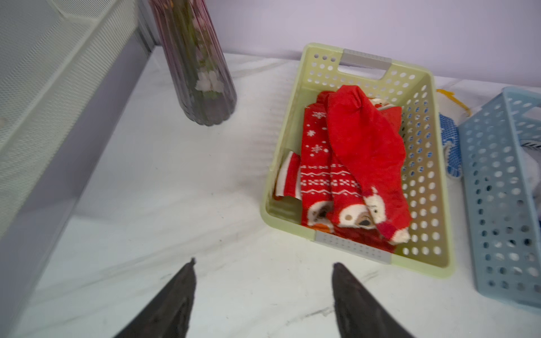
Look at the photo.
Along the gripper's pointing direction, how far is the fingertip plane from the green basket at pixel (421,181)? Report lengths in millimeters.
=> 163
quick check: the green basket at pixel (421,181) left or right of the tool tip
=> right
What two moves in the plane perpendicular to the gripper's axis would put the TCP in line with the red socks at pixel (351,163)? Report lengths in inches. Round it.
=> right by 5, then down by 1
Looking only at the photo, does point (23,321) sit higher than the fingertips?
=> no
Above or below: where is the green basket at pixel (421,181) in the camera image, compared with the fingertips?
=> above
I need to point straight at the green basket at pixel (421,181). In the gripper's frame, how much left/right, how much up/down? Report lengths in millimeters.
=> right by 215, then down by 48
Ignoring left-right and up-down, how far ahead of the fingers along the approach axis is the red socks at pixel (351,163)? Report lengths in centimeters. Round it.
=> 17
